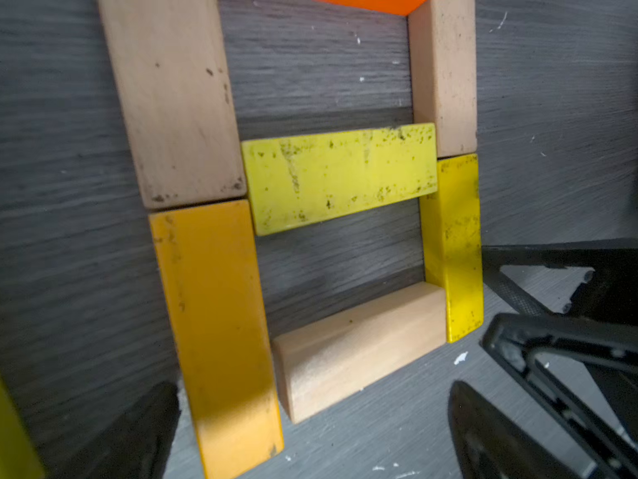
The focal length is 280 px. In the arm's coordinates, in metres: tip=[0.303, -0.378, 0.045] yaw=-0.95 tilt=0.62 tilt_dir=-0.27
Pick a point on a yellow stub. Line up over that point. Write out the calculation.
Yellow stub: at (318, 178)
Where the gripper would land: (288, 378)
Gap right in the image ≈ 0.013 m
Gap up in the image ≈ 0.071 m
Image right, in the arm's axes = (cos(yaw), sin(yaw)) = (cos(-0.95), sin(-0.95)) = (0.582, -0.813)
Image up, in the arm's axes = (-sin(yaw), cos(yaw)) = (0.813, 0.582)
Move = gap right * image right + gap up * image up = 0.013 * (0.582, -0.813) + 0.071 * (0.813, 0.582) = (0.065, 0.031) m
New position = tip + move = (0.303, -0.378) + (0.065, 0.031) = (0.368, -0.347) m
Distance to move = sqrt(0.065^2 + 0.031^2) = 0.072 m
Lined up to begin with (within 0.02 m)? 0.072 >= 0.02, so no
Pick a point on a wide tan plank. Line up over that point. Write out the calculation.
Wide tan plank: at (163, 35)
Where the gripper would land: (288, 378)
Gap right in the image ≈ -0.038 m
Gap up in the image ≈ 0.103 m
Image right, in the arm's axes = (cos(yaw), sin(yaw)) = (cos(-0.95), sin(-0.95)) = (0.582, -0.813)
Image up, in the arm's axes = (-sin(yaw), cos(yaw)) = (0.813, 0.582)
Move = gap right * image right + gap up * image up = -0.038 * (0.582, -0.813) + 0.103 * (0.813, 0.582) = (0.062, 0.091) m
New position = tip + move = (0.303, -0.378) + (0.062, 0.091) = (0.365, -0.287) m
Distance to move = sqrt(0.062^2 + 0.091^2) = 0.110 m
Lined up to begin with (within 0.02 m)? 0.110 >= 0.02, so no
